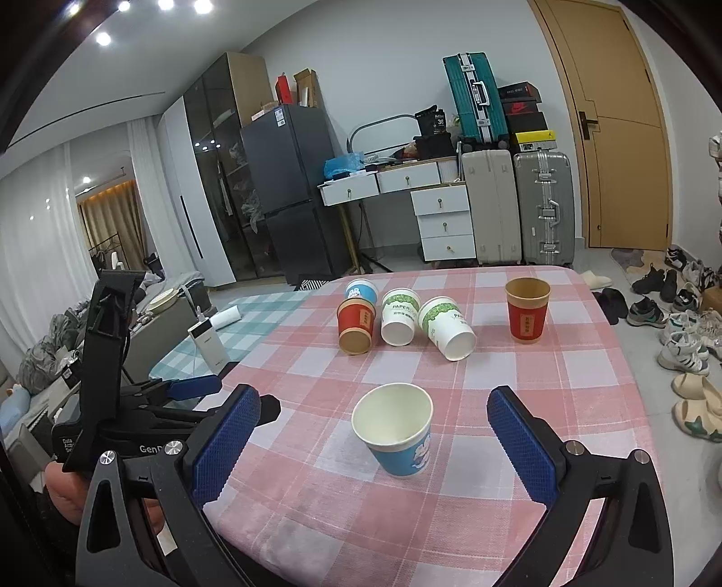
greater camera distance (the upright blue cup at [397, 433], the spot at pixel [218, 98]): the spot at pixel [218, 98]
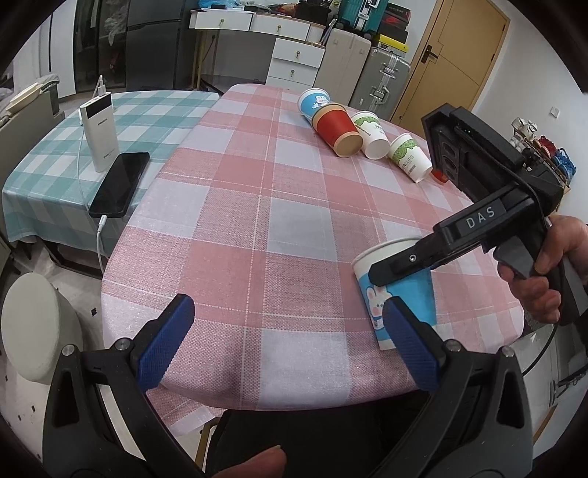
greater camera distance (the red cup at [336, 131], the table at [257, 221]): the red cup
